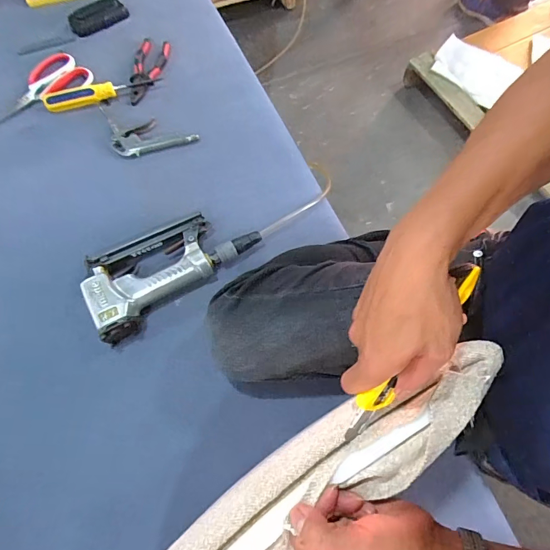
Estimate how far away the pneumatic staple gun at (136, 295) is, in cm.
56.6
